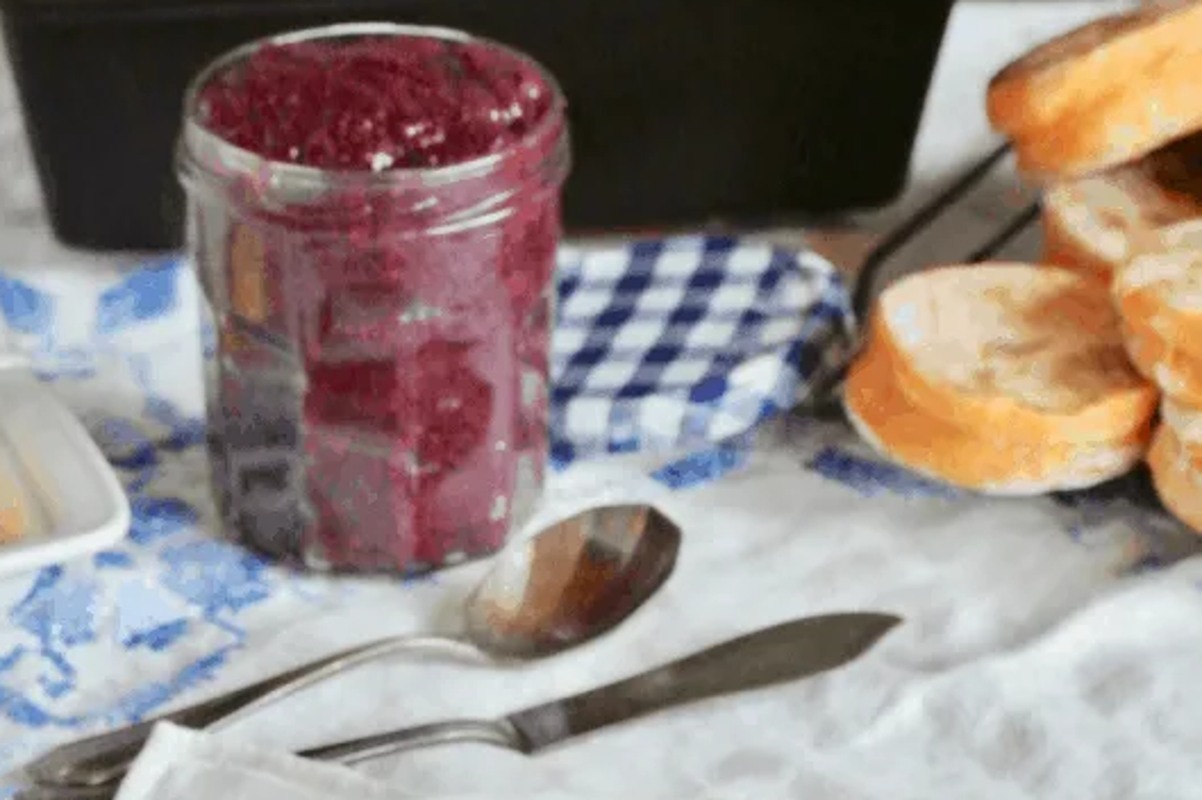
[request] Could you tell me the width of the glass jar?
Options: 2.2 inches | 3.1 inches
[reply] 3.1 inches
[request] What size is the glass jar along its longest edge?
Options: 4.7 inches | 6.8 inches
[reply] 4.7 inches
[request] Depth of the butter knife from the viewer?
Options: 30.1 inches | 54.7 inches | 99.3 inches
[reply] 30.1 inches
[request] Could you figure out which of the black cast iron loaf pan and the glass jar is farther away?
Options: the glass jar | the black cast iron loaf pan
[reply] the black cast iron loaf pan
